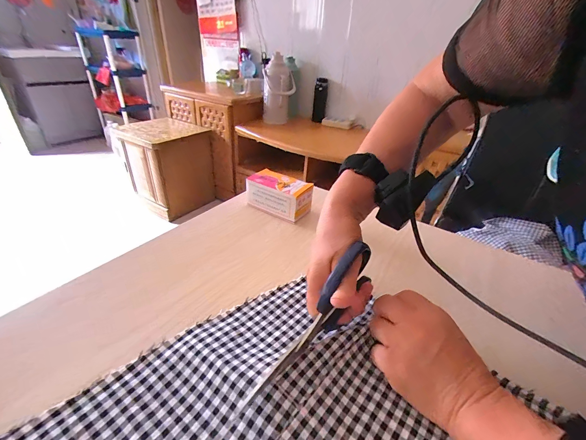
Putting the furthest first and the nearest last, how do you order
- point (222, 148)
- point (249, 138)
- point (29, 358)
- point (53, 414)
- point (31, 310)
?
point (222, 148) → point (249, 138) → point (31, 310) → point (29, 358) → point (53, 414)

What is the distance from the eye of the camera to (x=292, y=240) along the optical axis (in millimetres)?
448

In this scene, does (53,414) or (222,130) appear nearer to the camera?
(53,414)

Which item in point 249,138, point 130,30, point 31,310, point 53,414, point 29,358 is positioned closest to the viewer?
point 53,414

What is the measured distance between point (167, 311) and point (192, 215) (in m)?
1.54

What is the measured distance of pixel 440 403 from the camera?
226 mm

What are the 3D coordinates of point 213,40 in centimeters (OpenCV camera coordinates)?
(-55.2, -124.5, 195.8)

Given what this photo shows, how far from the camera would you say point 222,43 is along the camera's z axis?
6.442ft

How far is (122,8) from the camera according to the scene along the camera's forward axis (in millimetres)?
1919

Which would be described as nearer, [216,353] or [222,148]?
[216,353]

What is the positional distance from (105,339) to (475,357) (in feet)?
1.14

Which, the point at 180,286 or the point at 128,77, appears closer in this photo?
the point at 180,286

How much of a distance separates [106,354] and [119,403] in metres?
0.06

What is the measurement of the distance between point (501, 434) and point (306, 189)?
364mm

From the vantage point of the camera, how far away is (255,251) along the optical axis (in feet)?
1.38

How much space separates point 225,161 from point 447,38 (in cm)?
159.5

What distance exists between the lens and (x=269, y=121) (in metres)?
1.66

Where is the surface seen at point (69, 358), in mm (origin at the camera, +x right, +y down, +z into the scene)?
(-215, 134, 272)

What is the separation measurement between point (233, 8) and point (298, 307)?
222.6 cm

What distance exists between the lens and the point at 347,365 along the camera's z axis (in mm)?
270

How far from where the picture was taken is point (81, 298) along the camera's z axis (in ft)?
1.08

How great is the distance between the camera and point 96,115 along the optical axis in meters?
2.31

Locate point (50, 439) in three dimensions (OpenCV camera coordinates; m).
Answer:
(-0.183, 0.166, 0.213)
